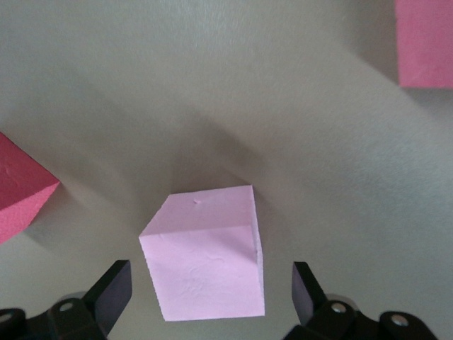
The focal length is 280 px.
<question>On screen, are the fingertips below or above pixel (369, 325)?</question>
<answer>above</answer>
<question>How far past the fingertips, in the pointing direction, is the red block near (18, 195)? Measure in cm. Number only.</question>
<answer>2.0</answer>
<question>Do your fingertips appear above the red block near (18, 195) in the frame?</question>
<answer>no</answer>
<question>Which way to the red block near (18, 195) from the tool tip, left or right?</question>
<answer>left</answer>
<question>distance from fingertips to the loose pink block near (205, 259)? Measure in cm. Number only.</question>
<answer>2.1</answer>
